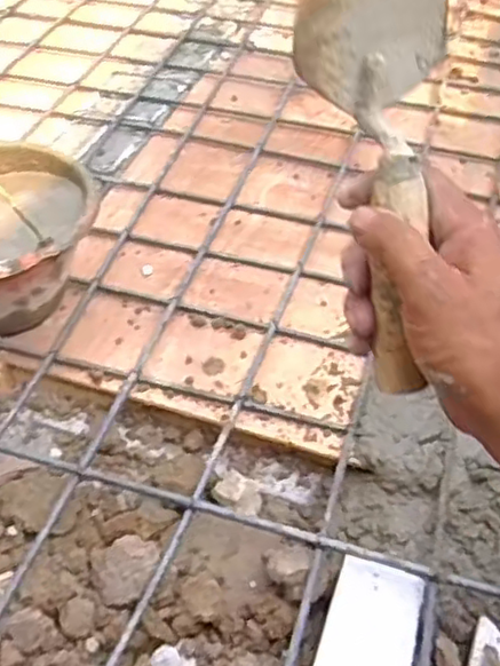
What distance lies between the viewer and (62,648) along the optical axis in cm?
85.3

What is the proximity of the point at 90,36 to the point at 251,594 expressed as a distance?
128.3 centimetres

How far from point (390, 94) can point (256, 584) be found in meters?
0.67

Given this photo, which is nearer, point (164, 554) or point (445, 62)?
point (164, 554)

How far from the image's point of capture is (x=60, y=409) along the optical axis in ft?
3.56

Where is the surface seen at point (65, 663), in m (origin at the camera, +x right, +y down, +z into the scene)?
(-0.198, 0.354, 0.847)

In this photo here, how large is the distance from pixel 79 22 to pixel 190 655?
139.1cm

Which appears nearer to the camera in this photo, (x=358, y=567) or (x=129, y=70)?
(x=358, y=567)

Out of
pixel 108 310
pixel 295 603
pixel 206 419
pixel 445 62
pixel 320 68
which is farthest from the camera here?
pixel 445 62

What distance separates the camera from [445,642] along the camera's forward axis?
2.848 feet

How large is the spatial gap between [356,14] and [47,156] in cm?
81.7

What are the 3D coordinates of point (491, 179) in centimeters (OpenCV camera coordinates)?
(44.0, -28.1, 133.0)

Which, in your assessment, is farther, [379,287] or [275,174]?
[275,174]

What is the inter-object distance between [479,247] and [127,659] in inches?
27.51

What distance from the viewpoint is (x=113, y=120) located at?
4.802 feet

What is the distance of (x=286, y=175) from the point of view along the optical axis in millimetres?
1379

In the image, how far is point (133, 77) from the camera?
5.127ft

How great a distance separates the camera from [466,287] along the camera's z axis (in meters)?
0.33

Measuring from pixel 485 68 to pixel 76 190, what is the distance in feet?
3.16

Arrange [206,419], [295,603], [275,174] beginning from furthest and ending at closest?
[275,174], [206,419], [295,603]

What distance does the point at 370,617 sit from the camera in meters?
0.85

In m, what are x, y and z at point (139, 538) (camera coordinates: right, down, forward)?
(-0.131, 0.242, 0.916)

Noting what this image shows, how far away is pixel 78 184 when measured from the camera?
42.14 inches
